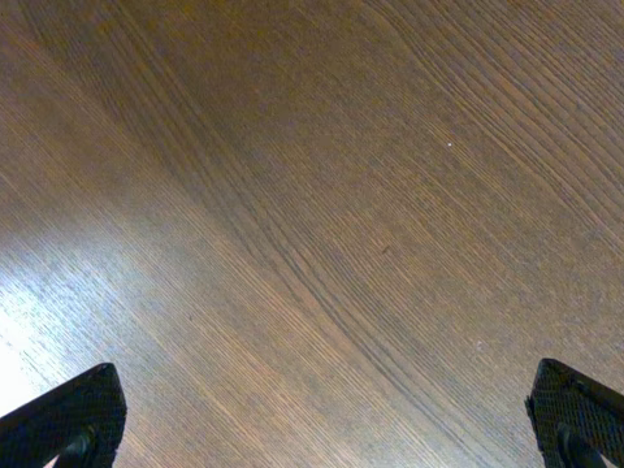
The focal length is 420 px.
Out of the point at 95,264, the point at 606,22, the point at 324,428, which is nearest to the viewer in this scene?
the point at 606,22

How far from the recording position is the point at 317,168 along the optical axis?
0.953ft

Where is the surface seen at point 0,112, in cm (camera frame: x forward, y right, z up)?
(33.6, -24.0, 9.4)

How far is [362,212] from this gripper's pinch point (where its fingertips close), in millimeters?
200

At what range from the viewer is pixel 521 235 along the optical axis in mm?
267

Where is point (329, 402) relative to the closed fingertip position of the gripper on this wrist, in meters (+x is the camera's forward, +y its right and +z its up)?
(0.207, 0.009, -0.087)

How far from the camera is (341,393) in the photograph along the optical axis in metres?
0.300

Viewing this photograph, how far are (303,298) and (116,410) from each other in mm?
209

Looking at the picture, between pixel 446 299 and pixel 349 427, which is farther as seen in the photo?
pixel 349 427

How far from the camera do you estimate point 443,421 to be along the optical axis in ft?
0.941

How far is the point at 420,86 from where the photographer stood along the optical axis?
27.3 centimetres

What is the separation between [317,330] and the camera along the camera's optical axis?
0.983 feet

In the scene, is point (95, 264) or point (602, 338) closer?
point (602, 338)

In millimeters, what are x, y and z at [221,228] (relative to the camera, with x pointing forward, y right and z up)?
(307, -64, 4)

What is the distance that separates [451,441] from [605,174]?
0.204 metres

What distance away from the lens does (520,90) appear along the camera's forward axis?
0.261 meters

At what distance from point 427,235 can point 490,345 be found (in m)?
0.085

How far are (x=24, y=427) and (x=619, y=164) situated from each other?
0.310 meters

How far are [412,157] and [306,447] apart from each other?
221mm

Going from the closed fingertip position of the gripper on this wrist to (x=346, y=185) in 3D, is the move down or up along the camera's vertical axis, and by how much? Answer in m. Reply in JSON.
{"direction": "up", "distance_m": 0.067}

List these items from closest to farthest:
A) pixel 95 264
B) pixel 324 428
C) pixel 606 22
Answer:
1. pixel 606 22
2. pixel 324 428
3. pixel 95 264

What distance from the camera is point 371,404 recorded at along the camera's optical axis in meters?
0.296

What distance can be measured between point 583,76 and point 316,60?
0.557ft

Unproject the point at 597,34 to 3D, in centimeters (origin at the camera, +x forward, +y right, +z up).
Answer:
(25.0, 17.7, 12.3)

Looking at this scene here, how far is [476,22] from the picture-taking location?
0.263 m

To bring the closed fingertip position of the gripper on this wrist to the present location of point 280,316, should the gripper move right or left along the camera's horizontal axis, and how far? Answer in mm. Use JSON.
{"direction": "left", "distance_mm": 26}
